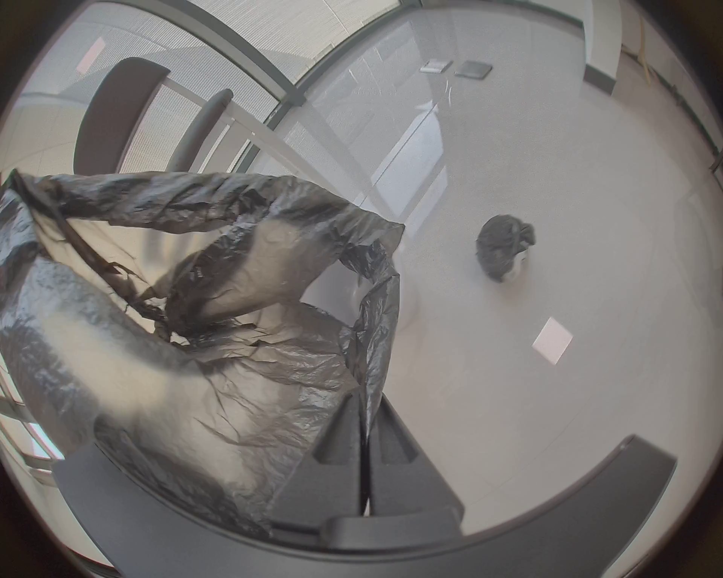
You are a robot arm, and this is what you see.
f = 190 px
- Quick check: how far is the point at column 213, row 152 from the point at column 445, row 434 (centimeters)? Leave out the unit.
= 76.2
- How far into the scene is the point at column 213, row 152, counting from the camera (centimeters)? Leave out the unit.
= 24.4
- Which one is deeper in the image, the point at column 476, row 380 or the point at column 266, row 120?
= point at column 266, row 120
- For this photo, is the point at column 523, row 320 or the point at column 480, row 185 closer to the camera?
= point at column 523, row 320
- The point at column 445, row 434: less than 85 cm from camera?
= Yes.
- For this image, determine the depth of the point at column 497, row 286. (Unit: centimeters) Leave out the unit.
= 37.6
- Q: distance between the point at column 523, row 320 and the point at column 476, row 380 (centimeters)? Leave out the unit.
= 16.6
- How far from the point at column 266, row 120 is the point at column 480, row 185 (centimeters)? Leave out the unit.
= 118.0
